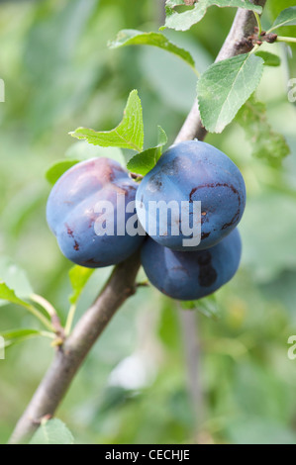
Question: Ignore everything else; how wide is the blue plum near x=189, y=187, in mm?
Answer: The estimated width of the blue plum near x=189, y=187 is 42 mm.

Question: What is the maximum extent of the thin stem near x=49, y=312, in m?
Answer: The overall length of the thin stem near x=49, y=312 works out to 0.024 m.

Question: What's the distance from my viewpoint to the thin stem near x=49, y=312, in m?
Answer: The range from the camera to the thin stem near x=49, y=312 is 0.385 m.

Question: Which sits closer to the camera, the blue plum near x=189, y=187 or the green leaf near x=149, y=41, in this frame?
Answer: Checking the blue plum near x=189, y=187 against the green leaf near x=149, y=41, the one with less depth is the blue plum.

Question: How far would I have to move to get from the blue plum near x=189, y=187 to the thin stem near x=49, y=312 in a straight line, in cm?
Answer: Measured point to point, the blue plum near x=189, y=187 and the thin stem near x=49, y=312 are 11.3 cm apart.

